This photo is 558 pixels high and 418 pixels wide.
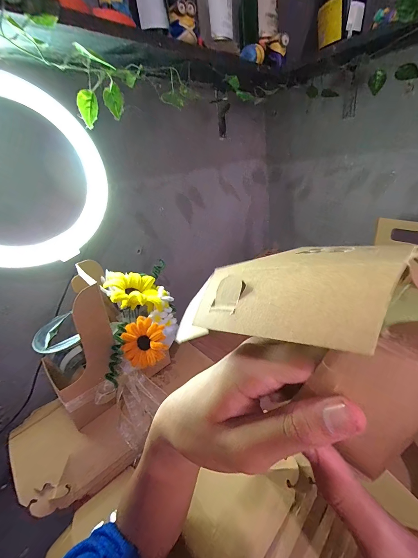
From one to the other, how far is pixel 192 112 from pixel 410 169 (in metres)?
0.539

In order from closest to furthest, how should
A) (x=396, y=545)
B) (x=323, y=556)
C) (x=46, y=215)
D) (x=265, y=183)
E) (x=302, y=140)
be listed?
1. (x=396, y=545)
2. (x=323, y=556)
3. (x=46, y=215)
4. (x=302, y=140)
5. (x=265, y=183)

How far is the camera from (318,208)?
0.751m

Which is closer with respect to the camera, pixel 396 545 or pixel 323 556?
pixel 396 545

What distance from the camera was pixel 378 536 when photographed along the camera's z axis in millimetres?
100

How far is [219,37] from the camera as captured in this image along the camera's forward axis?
0.525 meters

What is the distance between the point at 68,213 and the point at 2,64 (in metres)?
0.299

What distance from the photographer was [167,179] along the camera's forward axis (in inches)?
22.02

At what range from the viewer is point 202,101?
572 mm

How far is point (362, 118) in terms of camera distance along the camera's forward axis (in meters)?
0.606

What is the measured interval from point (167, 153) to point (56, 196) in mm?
251

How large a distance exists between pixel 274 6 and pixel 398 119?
1.293 feet

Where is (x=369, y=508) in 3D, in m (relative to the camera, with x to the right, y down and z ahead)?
(0.069, 0.099, 0.105)

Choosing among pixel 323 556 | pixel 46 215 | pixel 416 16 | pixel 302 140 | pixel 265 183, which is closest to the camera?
pixel 323 556

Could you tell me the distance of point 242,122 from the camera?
2.216 feet

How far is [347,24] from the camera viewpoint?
47.9cm

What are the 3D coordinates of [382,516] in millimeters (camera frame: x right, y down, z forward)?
(74, 102, 105)

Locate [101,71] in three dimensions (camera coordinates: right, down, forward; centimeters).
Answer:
(-13.9, -26.9, 31.8)

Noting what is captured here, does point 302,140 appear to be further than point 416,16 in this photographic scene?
Yes

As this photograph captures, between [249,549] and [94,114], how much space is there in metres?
0.561

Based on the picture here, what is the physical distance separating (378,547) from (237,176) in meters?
0.784

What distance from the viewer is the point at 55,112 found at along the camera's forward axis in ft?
2.240

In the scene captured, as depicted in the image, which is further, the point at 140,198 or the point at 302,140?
the point at 302,140
